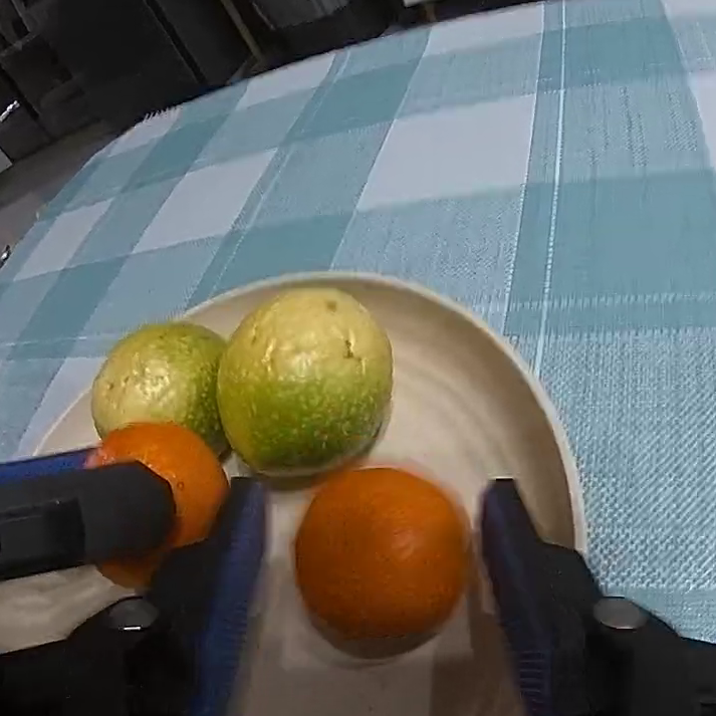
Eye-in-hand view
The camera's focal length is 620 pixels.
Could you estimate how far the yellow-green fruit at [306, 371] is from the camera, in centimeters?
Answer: Maybe 15.8 cm.
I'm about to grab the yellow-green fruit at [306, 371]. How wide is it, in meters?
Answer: roughly 0.048 m
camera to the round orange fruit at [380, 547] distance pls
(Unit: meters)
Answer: I'd estimate 0.114 m.
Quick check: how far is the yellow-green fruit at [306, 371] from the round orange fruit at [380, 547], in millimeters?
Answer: About 58 mm.
